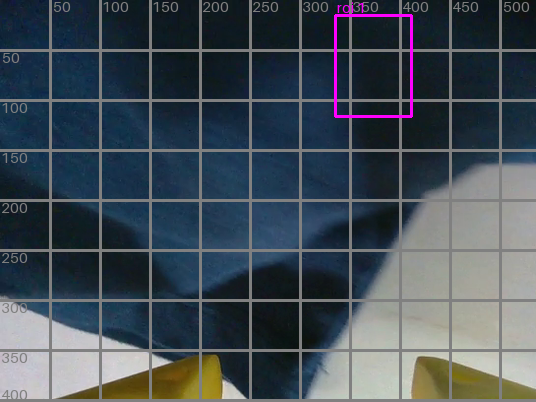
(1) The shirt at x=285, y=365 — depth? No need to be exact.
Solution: 116 millimeters
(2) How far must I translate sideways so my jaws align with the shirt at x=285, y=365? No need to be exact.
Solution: Left: 10 millimeters
